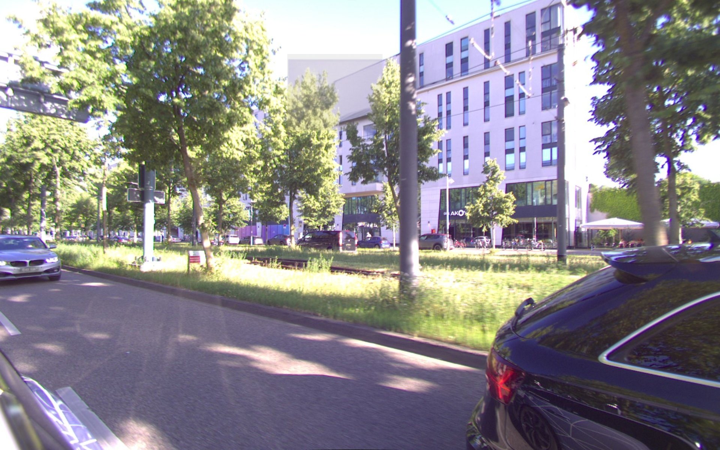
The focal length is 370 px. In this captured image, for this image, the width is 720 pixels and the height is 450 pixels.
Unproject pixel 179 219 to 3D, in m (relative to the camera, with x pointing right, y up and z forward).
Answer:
(-28.05, 0.71, 60.11)

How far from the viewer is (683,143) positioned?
13.7m

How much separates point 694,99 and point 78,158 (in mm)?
29664

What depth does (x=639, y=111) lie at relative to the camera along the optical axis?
420 centimetres

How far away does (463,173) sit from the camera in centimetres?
4421

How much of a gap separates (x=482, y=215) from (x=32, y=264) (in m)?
25.5

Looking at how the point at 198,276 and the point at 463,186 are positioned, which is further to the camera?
the point at 463,186

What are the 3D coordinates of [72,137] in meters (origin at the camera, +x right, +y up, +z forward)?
(-17.65, 5.27, 23.44)

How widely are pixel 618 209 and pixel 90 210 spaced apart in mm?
74462

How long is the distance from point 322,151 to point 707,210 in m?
41.4

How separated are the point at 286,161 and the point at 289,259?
7607mm

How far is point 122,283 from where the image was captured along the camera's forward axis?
37.2ft

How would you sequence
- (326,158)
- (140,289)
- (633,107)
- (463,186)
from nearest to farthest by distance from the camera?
1. (633,107)
2. (140,289)
3. (326,158)
4. (463,186)

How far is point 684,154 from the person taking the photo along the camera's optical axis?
535 inches

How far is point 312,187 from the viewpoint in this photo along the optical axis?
2435cm

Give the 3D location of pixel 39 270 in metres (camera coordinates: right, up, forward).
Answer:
(-10.52, -1.53, 12.51)

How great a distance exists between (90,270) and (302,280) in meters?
9.34

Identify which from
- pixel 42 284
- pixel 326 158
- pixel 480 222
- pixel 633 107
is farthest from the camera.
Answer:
pixel 480 222

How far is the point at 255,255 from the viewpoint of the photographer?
2425 centimetres

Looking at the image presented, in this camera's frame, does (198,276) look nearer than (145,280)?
Yes

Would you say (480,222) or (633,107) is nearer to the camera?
(633,107)

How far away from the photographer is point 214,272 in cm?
1044

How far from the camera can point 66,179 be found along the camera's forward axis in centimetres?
2466
